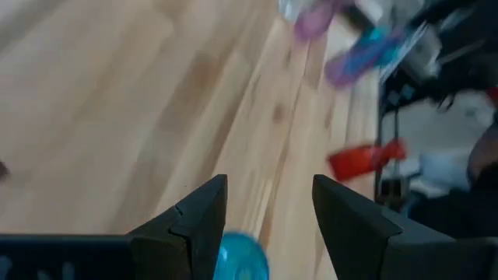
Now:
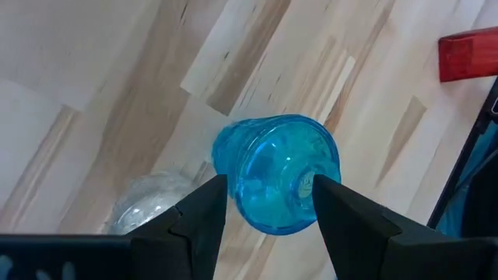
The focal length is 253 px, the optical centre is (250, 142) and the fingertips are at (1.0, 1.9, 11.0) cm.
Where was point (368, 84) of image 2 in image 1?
[286, 195]
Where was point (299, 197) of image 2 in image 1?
out of view
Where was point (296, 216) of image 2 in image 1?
out of view
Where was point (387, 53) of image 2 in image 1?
[293, 171]
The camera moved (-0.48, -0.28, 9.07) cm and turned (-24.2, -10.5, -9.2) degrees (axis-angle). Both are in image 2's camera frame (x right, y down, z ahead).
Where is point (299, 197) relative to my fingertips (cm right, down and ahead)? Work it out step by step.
Same point in image 1: out of view, so can't triangulate
Depth ≈ 13.0 cm
Right of the camera = (x - centre x) * depth / focal length = (299 - 250) * 13.0 / 253 = 2.5 cm
Down from the camera = (y - centre y) * depth / focal length = (197 - 142) * 13.0 / 253 = 2.8 cm
Offset = (right, down, depth) - fingertips = (2.5, 2.8, 13.0) - (1.0, 1.9, 11.0) = (1.5, 0.9, 2.0) cm
Between the fingers? no
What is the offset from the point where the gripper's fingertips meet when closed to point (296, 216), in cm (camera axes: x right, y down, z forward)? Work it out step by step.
Same point in image 1: out of view, so can't triangulate
Depth ≈ 13.1 cm
Right of the camera = (x - centre x) * depth / focal length = (296 - 250) * 13.1 / 253 = 2.4 cm
Down from the camera = (y - centre y) * depth / focal length = (216 - 142) * 13.1 / 253 = 3.8 cm
Offset = (right, down, depth) - fingertips = (2.4, 3.8, 13.1) - (1.0, 1.9, 11.0) = (1.4, 1.9, 2.1) cm
Between the fingers? no
